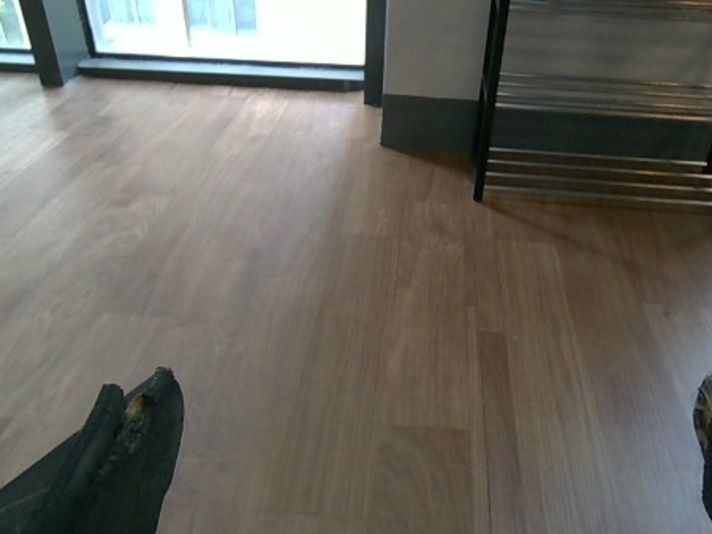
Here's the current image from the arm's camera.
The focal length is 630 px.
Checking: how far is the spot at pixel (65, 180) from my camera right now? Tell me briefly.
From the lens, the spot at pixel (65, 180) is about 1289mm away.
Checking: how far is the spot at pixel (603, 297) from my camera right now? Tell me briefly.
From the lens, the spot at pixel (603, 297) is about 920mm away.
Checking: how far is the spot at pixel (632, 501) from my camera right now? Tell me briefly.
From the lens, the spot at pixel (632, 501) is about 645mm away.
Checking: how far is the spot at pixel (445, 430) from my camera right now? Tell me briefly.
From the lens, the spot at pixel (445, 430) is about 725mm away.
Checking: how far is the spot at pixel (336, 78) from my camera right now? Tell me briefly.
From the lens, the spot at pixel (336, 78) is about 1719mm away.
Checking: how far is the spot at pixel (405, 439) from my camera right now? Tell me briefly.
From the lens, the spot at pixel (405, 439) is about 714mm away.
